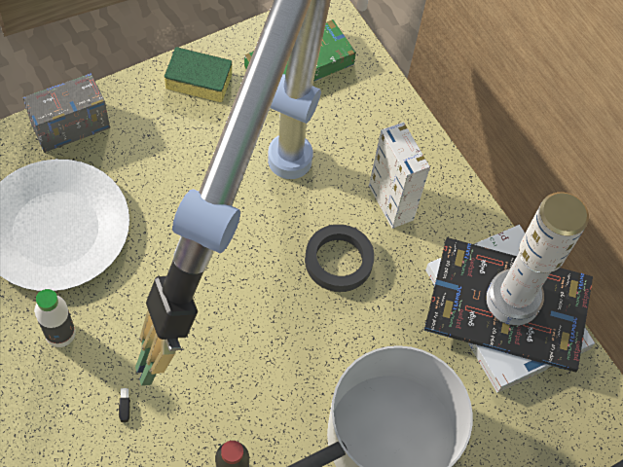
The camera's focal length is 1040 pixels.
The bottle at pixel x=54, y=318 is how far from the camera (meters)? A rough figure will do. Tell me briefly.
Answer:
In this image, the depth of the bottle at pixel x=54, y=318 is roughly 1.5 meters.
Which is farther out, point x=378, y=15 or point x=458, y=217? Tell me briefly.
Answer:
Of point x=378, y=15 and point x=458, y=217, the more distant from the viewpoint is point x=378, y=15.
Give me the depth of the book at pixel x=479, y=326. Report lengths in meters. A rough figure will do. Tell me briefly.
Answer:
From where the picture was taken, the book at pixel x=479, y=326 is about 1.6 meters away.
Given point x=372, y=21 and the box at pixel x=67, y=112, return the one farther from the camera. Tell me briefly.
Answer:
For point x=372, y=21 versus the box at pixel x=67, y=112, the deeper object is point x=372, y=21.
